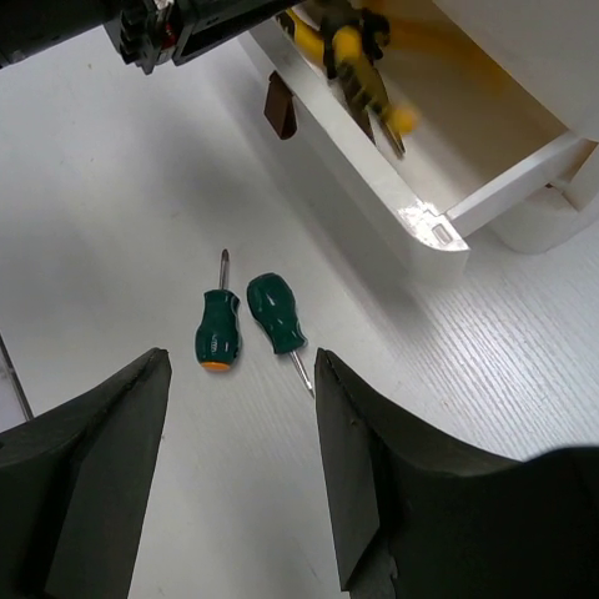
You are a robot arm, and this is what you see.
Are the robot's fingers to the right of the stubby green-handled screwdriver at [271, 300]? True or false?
False

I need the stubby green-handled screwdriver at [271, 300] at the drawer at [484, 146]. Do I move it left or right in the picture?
right

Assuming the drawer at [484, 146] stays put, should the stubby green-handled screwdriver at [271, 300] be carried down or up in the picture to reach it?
up

